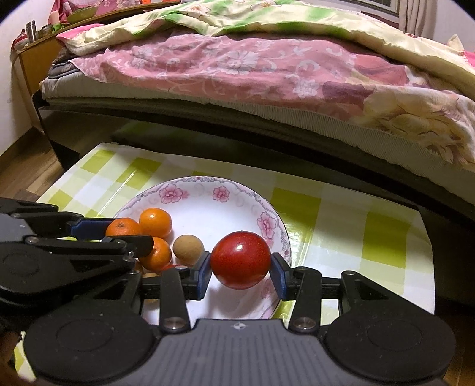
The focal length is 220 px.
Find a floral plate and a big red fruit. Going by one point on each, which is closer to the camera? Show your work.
Floral plate: pixel (208, 208), depth ≈ 23.5 cm
Big red fruit: pixel (240, 262), depth ≈ 12.3 cm
Depths: 12.3 < 23.5
Closer to the camera: big red fruit
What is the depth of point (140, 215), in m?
0.205
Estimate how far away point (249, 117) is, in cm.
23.5
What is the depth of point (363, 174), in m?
0.204
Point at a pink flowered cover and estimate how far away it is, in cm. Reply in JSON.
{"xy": [335, 78], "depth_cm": 15.5}
